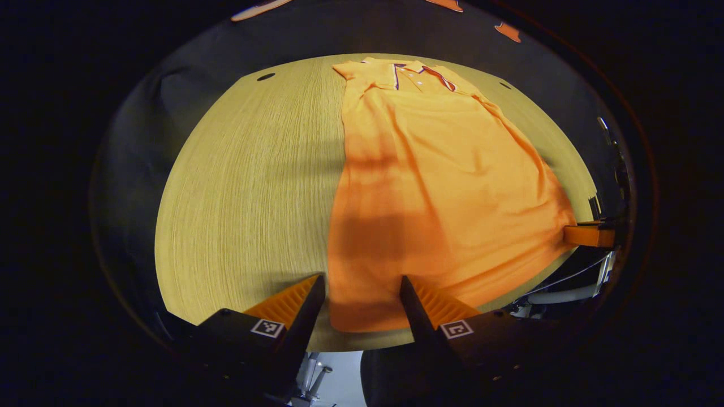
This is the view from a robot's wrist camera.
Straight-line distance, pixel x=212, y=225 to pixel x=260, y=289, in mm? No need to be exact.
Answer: Somewhere around 107 mm.
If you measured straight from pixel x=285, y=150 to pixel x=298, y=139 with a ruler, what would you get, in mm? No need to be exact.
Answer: My estimate is 22 mm.
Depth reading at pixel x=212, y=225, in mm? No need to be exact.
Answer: Roughly 163 mm from the viewpoint.
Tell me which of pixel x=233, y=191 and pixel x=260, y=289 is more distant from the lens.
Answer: My answer is pixel x=233, y=191.
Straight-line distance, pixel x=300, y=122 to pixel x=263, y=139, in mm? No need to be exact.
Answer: The distance is about 57 mm.
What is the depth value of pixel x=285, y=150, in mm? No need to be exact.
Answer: The depth is 197 mm.
